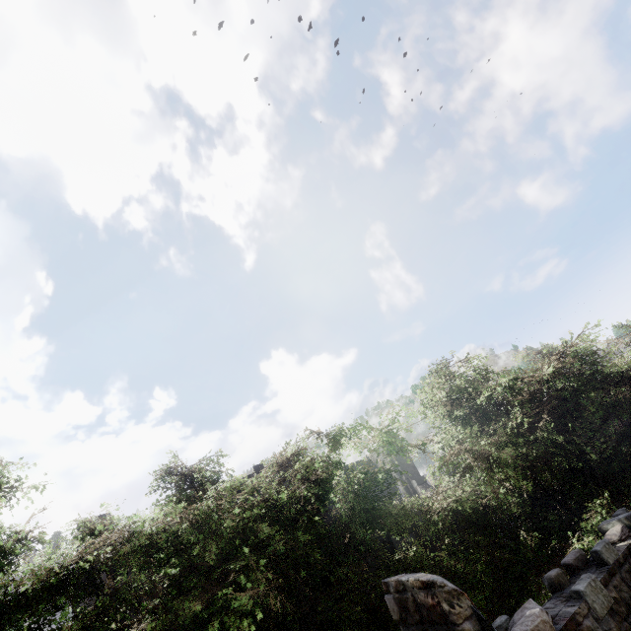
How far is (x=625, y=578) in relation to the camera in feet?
19.3

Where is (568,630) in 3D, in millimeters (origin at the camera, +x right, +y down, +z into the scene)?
(3798, 4731, 4738)

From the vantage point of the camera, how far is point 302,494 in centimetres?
1003

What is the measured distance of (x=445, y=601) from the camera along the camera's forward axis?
4016mm

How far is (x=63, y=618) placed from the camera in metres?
5.35

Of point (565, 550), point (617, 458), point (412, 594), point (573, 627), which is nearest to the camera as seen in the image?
point (412, 594)

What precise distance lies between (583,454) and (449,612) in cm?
1037

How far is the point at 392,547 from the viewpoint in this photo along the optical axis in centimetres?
1694

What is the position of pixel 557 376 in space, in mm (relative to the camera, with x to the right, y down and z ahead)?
(8223, 2060, 10719)

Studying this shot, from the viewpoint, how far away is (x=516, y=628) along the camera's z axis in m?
4.54

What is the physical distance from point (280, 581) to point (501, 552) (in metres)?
7.85

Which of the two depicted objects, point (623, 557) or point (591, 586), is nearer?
point (591, 586)

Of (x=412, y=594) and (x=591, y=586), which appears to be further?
(x=591, y=586)

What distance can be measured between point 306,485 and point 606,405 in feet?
33.6

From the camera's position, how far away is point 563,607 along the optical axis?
5219 millimetres

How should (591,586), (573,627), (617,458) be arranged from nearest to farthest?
(573,627), (591,586), (617,458)

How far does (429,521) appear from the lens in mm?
11961

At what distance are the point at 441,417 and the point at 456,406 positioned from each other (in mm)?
778

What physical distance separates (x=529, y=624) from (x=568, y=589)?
79.3 inches

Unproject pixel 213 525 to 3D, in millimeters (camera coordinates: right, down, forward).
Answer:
(-1941, 4003, 6000)

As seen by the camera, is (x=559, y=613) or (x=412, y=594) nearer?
(x=412, y=594)

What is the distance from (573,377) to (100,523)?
1476 centimetres

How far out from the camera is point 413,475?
24.0m
